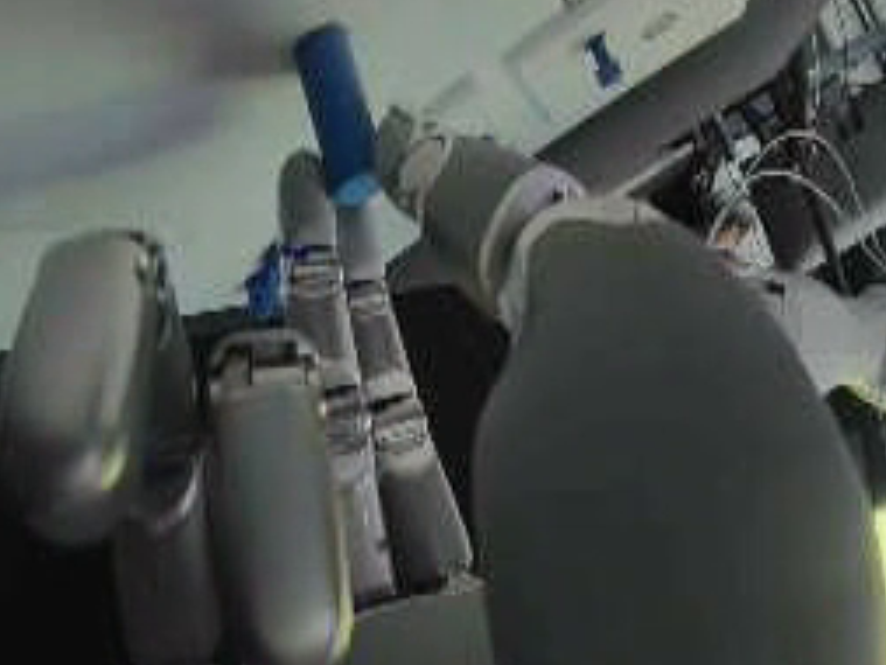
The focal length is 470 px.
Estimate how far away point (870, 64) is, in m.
1.194
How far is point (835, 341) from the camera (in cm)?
38.4
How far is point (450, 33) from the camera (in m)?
0.167
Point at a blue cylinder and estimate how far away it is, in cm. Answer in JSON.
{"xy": [334, 89], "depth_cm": 11.3}
